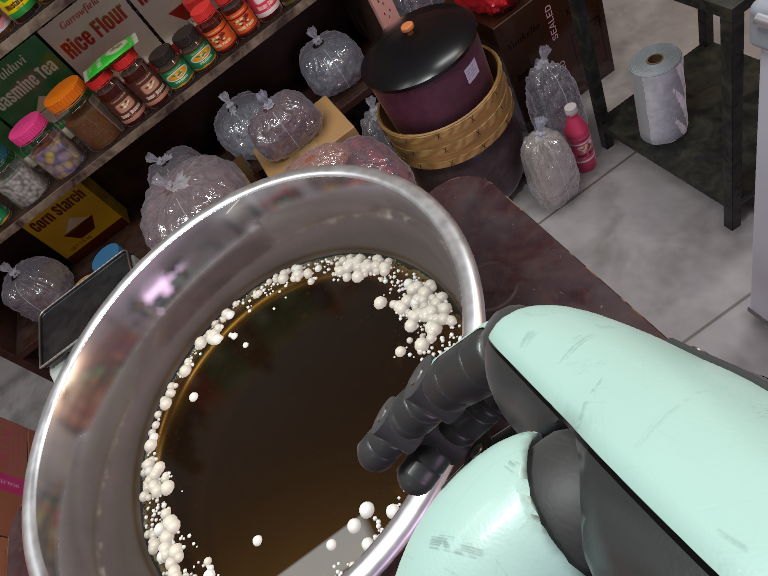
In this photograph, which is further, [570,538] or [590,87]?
[590,87]

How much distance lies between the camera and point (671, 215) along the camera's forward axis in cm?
160.4

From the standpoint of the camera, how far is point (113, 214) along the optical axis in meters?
2.158

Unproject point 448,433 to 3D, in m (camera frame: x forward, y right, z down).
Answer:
(0.199, 0.022, 0.049)

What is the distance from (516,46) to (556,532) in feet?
6.219

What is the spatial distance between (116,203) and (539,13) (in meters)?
1.618

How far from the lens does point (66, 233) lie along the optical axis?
212.8cm

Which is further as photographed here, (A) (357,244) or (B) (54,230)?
(B) (54,230)

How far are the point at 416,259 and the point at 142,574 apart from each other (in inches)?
19.75

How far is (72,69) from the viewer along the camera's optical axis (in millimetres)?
1843

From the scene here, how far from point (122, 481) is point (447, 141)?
1.184m

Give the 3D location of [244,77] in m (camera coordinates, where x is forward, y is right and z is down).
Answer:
(2.173, -0.514, -0.776)

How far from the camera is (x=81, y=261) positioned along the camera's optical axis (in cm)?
221.3

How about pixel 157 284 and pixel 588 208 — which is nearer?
pixel 157 284

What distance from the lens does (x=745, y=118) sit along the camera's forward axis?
1.543 meters

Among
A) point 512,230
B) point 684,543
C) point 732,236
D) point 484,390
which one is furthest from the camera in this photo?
point 732,236

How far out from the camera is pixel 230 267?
35.03 inches

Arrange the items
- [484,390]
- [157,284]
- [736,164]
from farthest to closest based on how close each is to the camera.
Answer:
[736,164], [157,284], [484,390]

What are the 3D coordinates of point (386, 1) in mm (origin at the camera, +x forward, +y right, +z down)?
(1803, 8, -876)

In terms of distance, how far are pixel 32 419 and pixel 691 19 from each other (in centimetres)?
285.5

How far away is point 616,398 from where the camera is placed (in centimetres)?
8.2

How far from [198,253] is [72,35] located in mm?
1325

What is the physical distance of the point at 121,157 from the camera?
216.2 cm
